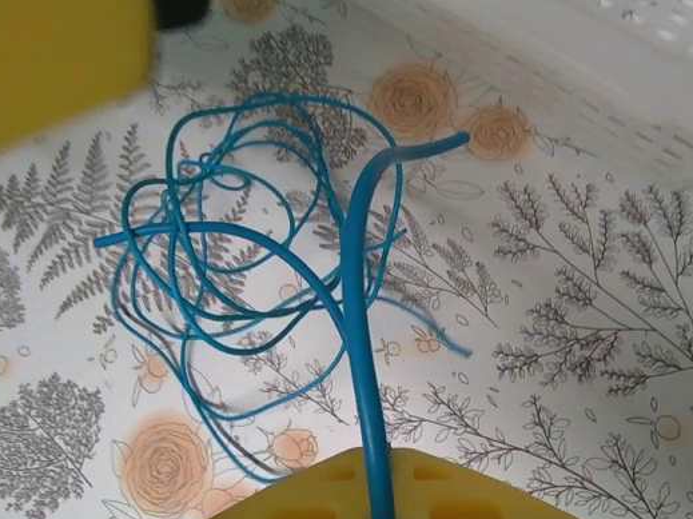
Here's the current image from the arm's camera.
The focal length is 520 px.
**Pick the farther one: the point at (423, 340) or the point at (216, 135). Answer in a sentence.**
As for the point at (423, 340) and the point at (216, 135), the farther away is the point at (216, 135).

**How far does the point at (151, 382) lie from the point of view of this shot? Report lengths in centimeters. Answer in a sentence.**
The point at (151, 382) sits 23.3cm from the camera.

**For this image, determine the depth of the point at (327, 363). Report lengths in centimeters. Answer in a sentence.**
In camera coordinates, the point at (327, 363) has a depth of 21.9cm.

